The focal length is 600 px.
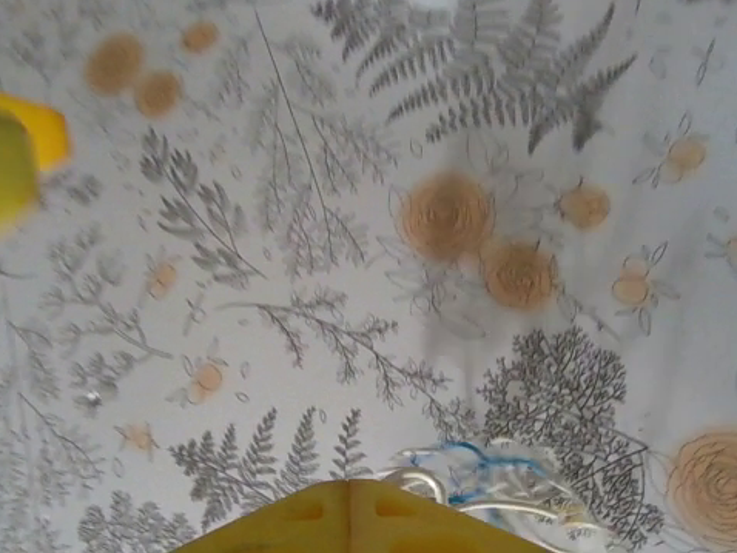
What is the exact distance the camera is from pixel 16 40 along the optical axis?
364 millimetres

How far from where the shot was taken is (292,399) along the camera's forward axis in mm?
262

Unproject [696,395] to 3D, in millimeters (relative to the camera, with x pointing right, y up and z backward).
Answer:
(120, -44, -225)

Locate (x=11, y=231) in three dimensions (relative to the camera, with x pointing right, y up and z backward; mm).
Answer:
(-200, 25, -326)

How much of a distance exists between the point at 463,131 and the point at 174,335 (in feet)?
0.54

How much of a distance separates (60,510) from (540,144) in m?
0.28

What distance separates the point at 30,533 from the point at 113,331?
10.3 cm

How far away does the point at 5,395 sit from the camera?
300mm

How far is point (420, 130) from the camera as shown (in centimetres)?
27.9

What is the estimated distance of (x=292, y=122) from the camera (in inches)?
11.72

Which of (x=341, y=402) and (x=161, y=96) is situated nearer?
(x=341, y=402)

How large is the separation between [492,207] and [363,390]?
96mm

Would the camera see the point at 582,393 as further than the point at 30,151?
Yes

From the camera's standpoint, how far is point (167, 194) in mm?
306

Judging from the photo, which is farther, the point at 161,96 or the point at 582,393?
the point at 161,96

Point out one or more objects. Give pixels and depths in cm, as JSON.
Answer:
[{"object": "knot", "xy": [506, 475], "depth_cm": 23.3}]

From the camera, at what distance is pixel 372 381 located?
25.5cm

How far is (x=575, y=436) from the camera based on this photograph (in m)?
0.23
